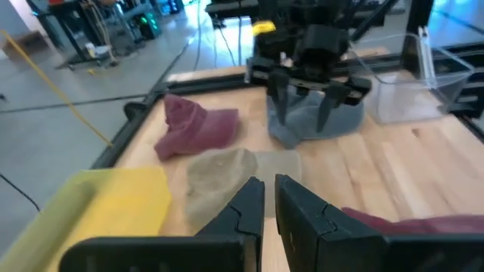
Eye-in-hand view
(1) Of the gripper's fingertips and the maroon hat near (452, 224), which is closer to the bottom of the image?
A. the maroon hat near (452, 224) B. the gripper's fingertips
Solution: A
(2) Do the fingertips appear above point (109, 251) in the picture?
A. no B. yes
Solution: B
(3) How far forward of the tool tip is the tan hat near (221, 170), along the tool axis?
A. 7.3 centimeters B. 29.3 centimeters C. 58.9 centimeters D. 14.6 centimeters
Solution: B
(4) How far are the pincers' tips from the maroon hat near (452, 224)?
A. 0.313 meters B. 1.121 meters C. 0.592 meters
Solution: A
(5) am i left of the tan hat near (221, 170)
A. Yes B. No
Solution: B
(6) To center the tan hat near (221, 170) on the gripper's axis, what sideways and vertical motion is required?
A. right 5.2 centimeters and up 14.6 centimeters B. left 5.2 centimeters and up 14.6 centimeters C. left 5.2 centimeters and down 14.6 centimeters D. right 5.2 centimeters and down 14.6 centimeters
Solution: C
